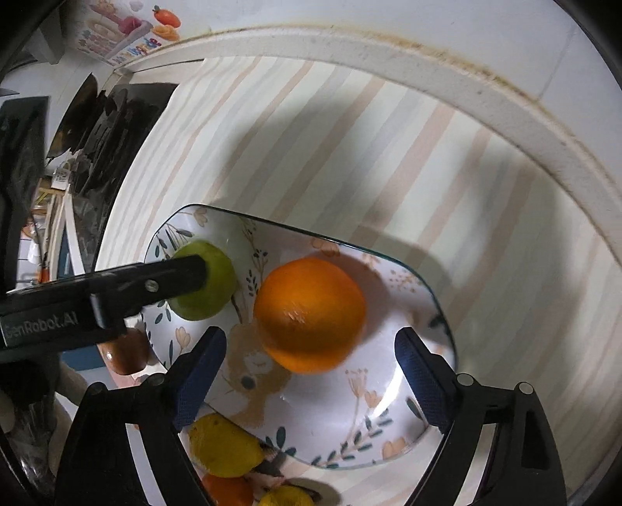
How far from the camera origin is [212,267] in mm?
150

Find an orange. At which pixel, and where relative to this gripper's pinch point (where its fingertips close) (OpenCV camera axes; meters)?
(308,313), offset (-0.001, -0.014, -0.018)

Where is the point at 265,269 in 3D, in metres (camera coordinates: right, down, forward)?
(-0.032, 0.003, 0.176)

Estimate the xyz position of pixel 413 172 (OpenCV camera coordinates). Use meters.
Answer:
(0.074, -0.066, 0.151)

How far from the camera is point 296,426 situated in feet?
0.51

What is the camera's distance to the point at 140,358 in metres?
0.22

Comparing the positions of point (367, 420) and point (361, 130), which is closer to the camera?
point (367, 420)

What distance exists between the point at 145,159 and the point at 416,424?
1.419 feet

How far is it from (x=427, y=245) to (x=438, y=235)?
11mm

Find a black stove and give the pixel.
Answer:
(104, 120)

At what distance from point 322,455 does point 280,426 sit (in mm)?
40

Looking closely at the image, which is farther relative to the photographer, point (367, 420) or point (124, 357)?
point (124, 357)

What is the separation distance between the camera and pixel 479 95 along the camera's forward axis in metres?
0.11

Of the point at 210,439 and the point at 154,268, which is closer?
the point at 154,268

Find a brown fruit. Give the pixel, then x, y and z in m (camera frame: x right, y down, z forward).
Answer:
(124, 350), at (-0.207, 0.095, 0.197)

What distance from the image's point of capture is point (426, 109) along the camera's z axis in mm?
146

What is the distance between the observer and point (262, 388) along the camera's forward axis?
17.2 centimetres

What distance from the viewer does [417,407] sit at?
12.2cm

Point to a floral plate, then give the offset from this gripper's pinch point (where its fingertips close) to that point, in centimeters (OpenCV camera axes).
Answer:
[393,424], offset (5.5, 7.0, -0.1)

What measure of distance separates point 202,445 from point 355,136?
0.27 m

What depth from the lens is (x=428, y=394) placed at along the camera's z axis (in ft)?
0.24
